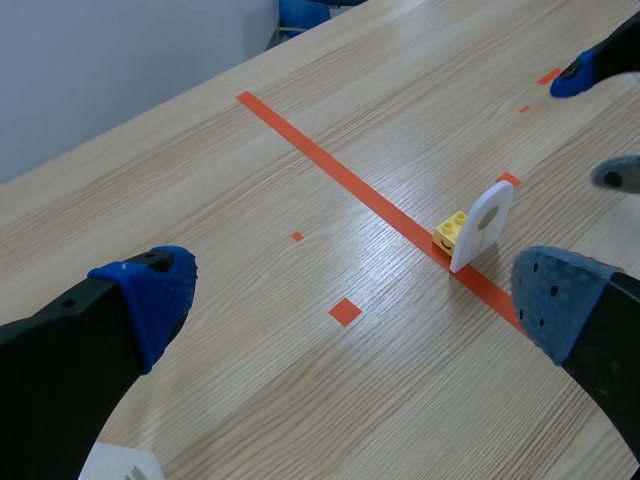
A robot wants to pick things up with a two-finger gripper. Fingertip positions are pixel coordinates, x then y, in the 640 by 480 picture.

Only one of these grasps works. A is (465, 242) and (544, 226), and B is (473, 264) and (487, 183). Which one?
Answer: B

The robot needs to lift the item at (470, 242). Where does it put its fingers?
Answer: [[450, 213], [513, 227]]

